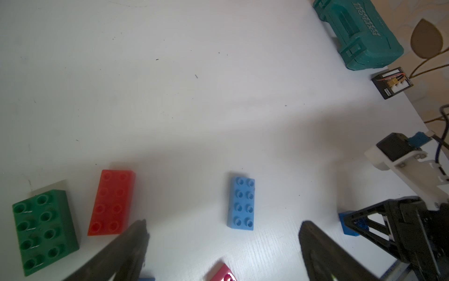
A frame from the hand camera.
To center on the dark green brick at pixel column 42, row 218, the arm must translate left.
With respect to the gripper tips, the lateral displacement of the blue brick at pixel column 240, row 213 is 23 mm to the right.
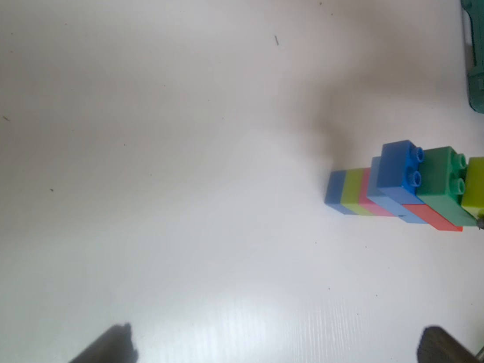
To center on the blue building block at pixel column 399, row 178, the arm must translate right.
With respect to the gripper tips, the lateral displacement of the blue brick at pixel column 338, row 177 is 58 mm to the right.
